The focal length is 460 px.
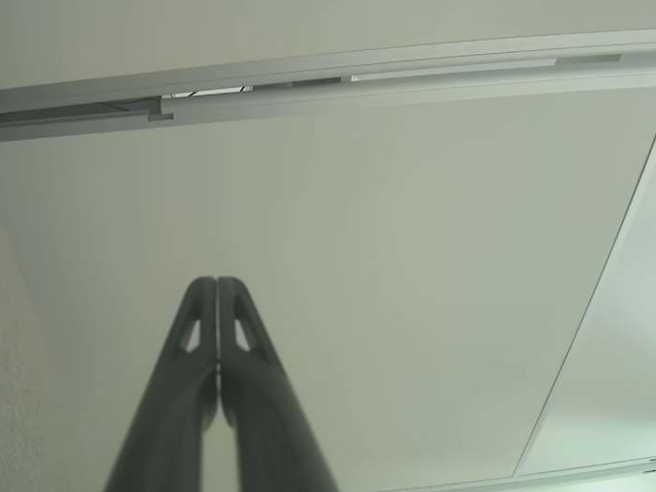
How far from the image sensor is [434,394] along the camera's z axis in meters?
1.002

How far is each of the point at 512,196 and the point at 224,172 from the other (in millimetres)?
440

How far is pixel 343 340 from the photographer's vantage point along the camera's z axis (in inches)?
34.24

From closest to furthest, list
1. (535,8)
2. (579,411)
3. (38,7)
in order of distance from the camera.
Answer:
(38,7), (535,8), (579,411)

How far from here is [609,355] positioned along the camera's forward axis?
105.0 cm

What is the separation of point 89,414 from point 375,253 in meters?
0.619

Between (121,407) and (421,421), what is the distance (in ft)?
2.009

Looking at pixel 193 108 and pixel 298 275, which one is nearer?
pixel 193 108

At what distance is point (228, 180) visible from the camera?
651mm

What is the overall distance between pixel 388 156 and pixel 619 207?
405mm

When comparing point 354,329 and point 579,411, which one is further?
point 579,411

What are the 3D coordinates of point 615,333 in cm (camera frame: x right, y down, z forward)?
(53.5, 16.5, 101.5)

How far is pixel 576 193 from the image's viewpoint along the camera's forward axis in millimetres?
805

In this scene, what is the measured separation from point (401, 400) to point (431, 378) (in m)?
0.077

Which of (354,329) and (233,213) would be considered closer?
(233,213)

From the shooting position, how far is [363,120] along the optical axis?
65.3cm

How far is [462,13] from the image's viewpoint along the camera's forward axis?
0.606m

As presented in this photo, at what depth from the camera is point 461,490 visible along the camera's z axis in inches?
47.21

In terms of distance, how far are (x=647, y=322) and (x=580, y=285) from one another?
202mm

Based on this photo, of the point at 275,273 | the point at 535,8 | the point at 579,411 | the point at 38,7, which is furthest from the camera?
the point at 579,411

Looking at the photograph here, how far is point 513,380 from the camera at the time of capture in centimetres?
102.9

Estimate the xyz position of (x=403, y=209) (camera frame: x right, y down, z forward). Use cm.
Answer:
(10.9, -5.6, 74.7)

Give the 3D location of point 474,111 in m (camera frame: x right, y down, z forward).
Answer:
(0.195, -0.184, 0.687)
